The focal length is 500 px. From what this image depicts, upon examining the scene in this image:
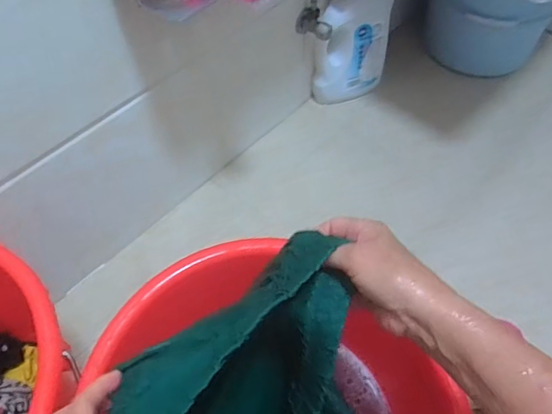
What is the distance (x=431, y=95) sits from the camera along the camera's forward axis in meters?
1.341

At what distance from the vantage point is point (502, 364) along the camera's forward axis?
30.5cm

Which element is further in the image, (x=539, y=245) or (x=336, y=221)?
(x=539, y=245)

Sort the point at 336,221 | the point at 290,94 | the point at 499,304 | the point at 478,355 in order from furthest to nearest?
the point at 290,94, the point at 499,304, the point at 336,221, the point at 478,355

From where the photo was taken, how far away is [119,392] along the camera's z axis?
0.383 m

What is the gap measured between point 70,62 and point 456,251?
0.757 meters

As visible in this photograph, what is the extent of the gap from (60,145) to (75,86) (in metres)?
0.097

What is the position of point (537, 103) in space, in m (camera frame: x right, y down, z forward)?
(0.644, -0.253, 1.236)

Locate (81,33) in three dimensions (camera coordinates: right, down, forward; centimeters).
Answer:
(-23.5, -20.8, 60.8)

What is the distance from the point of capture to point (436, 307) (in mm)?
326

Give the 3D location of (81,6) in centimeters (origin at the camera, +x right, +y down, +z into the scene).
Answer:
(-22.7, -23.4, 59.0)

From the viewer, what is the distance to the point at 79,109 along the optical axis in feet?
2.200

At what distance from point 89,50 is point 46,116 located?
0.100 metres

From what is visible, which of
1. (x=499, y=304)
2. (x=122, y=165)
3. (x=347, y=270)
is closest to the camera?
(x=347, y=270)

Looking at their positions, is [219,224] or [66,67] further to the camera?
[219,224]

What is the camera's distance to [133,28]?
2.182ft

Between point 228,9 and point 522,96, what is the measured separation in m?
0.846

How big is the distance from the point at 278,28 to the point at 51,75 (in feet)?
1.473

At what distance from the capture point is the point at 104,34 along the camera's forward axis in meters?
0.638

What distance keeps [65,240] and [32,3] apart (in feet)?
1.316

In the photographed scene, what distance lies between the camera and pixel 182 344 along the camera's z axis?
39.7 cm

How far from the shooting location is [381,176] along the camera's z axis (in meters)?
1.043
